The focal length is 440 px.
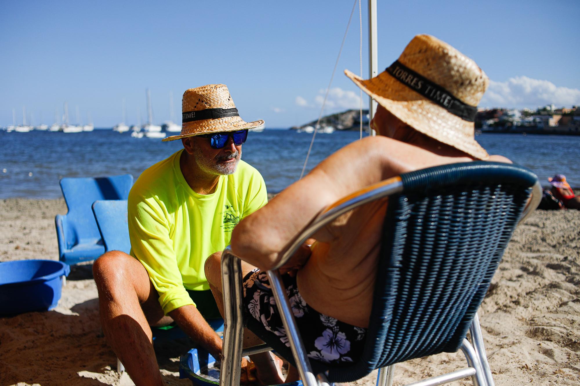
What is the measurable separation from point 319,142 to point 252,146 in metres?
13.1

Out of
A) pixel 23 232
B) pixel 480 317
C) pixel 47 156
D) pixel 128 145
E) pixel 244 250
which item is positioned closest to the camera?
pixel 244 250

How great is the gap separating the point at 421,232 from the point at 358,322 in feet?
1.21

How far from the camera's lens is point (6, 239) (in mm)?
5641

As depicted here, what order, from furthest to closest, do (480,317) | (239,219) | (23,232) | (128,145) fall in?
(128,145)
(23,232)
(480,317)
(239,219)

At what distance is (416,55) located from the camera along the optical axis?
1.20 meters

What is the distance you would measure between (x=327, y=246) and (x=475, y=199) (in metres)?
0.41

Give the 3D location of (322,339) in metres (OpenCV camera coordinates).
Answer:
(0.10, 0.44, 1.31)

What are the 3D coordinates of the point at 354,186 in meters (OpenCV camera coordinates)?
(0.16, -0.02, 1.07)

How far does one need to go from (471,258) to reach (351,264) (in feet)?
1.05

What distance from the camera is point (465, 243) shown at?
1.12 meters

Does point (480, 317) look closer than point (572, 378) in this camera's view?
No

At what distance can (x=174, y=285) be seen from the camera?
220 cm

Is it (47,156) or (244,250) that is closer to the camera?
(244,250)

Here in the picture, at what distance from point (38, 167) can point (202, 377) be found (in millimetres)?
19776

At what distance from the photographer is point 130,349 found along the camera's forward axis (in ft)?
6.11

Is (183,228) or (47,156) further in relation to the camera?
(47,156)

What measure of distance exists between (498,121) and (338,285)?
278 ft

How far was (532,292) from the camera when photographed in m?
3.36

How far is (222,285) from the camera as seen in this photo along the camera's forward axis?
138cm

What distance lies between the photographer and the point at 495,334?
9.23ft

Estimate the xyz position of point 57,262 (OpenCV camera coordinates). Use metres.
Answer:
(-1.91, 0.57, 3.60)

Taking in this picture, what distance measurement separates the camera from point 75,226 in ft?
15.4
